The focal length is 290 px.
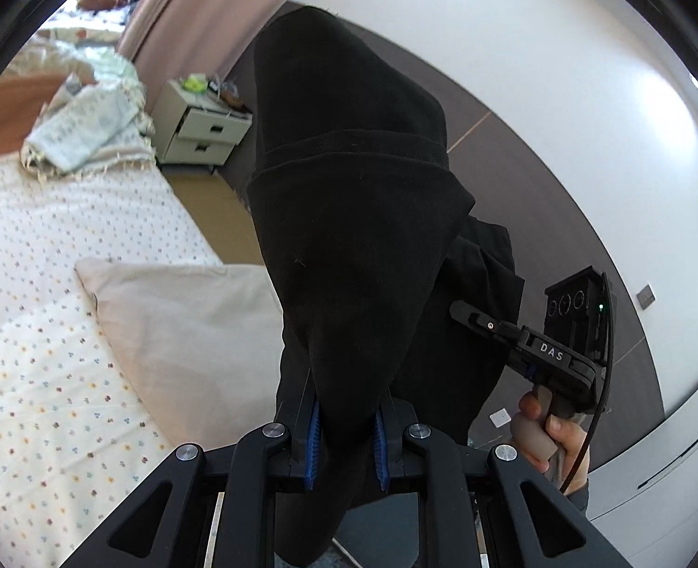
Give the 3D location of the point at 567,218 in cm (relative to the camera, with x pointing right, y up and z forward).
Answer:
(84.6, 26.9, 85.4)

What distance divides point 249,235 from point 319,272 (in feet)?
4.437

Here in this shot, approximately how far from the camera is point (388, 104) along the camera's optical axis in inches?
3.89

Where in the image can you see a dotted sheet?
(40, 350)

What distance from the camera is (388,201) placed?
10.2 centimetres

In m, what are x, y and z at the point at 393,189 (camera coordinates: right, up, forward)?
(0.017, 0.036, 0.103)

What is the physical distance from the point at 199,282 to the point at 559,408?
486mm

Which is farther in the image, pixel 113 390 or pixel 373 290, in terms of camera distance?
pixel 113 390

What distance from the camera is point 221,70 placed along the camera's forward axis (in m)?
1.205

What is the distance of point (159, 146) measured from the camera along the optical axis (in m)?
1.063

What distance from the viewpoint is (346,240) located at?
98 millimetres

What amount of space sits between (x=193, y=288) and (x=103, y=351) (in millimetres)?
171

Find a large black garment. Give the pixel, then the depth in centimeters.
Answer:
(352, 238), 9.8 centimeters

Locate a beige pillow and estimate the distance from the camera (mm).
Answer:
(188, 331), 341 mm

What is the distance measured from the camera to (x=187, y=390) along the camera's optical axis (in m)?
0.287

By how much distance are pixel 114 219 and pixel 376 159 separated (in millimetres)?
521

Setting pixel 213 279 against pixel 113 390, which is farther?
pixel 213 279

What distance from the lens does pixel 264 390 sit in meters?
0.374

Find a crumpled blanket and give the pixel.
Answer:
[87, 127]

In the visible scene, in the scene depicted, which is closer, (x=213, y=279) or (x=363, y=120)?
(x=363, y=120)

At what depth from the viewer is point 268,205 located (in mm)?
110
